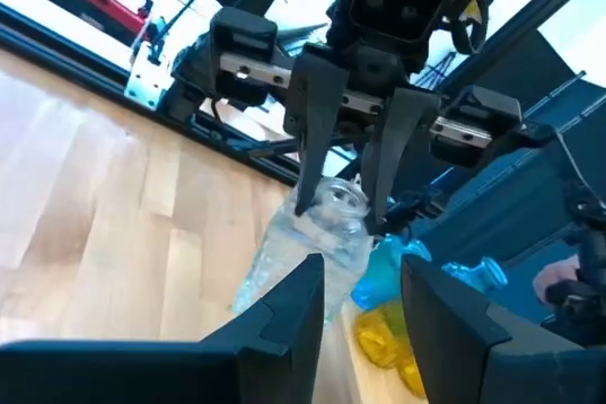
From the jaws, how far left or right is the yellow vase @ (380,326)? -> Lining my fingers up with the yellow vase @ (380,326) takes a sideways move of 46 mm right.
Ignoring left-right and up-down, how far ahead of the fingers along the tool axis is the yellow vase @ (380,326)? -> The remaining forward travel before the fingers are even with the yellow vase @ (380,326) is 226 mm.
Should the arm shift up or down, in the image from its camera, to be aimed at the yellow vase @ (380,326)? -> For pointing at the yellow vase @ (380,326), the required shift in the wrist image is down.
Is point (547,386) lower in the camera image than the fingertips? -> Yes.
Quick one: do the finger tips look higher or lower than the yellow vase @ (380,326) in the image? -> The finger tips are higher in the image.
